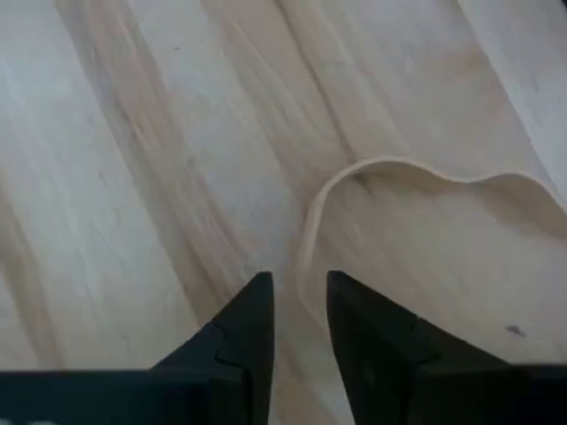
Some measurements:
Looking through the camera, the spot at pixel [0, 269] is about 109 mm away.
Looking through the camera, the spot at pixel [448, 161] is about 141 mm away.
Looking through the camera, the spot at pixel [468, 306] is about 131 mm away.
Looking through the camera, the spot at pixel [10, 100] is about 117 mm away.
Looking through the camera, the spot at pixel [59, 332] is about 109 mm away.
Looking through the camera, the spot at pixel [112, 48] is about 126 mm away.
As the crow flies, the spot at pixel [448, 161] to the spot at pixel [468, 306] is 51 mm.
